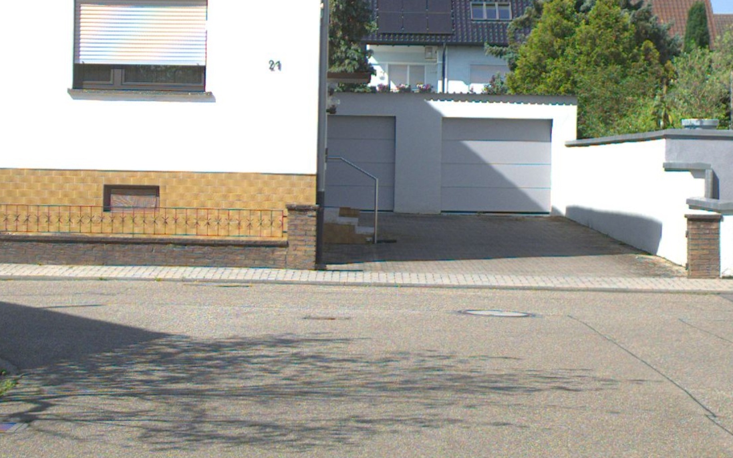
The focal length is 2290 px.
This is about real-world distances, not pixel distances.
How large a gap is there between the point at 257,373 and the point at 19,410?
2713 mm

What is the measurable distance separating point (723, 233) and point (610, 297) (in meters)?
4.93

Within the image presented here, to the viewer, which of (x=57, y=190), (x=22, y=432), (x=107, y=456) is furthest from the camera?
(x=57, y=190)

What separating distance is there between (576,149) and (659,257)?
1649 cm

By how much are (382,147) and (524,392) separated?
118ft

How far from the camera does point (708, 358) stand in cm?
1850

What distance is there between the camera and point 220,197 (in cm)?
3190

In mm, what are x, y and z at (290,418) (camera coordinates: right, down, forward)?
(-457, 1134, 13762)

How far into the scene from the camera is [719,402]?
15360 millimetres

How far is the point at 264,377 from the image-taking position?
16153 mm

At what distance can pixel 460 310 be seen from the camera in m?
23.1

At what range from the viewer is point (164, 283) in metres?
26.2

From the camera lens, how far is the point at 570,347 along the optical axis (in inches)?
752

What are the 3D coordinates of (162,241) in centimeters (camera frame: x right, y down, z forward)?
(-266, 15, 2993)

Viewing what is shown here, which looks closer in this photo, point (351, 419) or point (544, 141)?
point (351, 419)

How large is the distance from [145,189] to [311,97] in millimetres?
2649

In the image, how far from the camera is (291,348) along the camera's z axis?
18.6 metres

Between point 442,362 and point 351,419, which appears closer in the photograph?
point 351,419

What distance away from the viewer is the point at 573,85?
62316mm

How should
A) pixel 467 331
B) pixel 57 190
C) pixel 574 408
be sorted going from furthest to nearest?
pixel 57 190 → pixel 467 331 → pixel 574 408

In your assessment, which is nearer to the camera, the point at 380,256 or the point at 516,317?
the point at 516,317

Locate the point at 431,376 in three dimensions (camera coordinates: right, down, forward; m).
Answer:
(0.46, 1.04, 16.29)

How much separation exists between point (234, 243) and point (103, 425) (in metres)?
16.6
